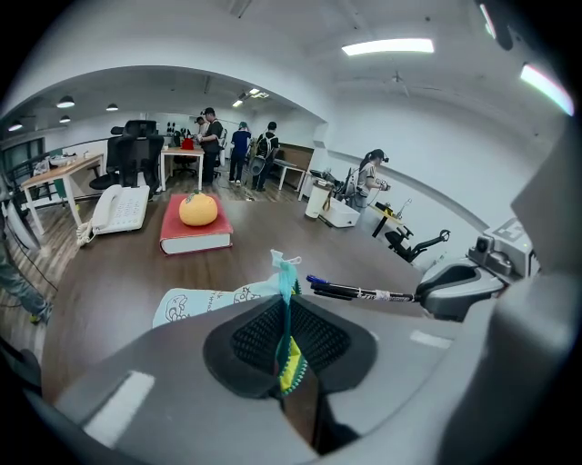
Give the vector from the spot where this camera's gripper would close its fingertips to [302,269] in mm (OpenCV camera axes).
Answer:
(32, 55, 251)

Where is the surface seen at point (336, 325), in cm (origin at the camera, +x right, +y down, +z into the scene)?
(2.5, 5.0, 6.0)

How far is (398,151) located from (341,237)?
274.5cm

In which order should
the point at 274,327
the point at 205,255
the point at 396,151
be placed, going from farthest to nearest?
the point at 396,151 → the point at 205,255 → the point at 274,327

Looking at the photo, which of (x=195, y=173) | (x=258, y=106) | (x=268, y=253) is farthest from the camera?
(x=258, y=106)

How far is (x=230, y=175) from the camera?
10.958ft

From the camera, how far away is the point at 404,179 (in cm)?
202.7

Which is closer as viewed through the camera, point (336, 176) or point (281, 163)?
point (336, 176)

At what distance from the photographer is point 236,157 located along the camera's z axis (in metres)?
3.035

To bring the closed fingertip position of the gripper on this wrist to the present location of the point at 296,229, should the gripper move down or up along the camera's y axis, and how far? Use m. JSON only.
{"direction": "up", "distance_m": 0.054}

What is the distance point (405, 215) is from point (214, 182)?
13.806 ft

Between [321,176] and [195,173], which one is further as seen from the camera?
[195,173]

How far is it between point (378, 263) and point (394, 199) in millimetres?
2534

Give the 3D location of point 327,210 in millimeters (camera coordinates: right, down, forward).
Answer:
(204, -98, 671)

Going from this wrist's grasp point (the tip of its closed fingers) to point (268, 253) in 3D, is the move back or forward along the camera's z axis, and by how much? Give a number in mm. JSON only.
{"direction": "forward", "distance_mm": 269}

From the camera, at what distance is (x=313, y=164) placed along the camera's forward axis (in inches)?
140.70

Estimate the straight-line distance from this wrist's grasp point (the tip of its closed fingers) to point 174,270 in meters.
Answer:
0.284

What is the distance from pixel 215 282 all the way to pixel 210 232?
12.3 cm

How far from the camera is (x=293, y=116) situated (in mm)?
3736

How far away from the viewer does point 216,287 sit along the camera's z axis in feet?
0.802

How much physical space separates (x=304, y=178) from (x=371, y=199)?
199.8 centimetres

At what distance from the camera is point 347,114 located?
252.7cm

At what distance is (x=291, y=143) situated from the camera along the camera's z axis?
3.987 metres

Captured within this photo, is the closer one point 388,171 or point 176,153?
point 176,153

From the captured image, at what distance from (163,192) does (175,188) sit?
1.072ft

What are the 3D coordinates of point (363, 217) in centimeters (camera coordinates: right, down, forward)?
(164.2, -26.0, 273.4)

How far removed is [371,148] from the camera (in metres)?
2.341
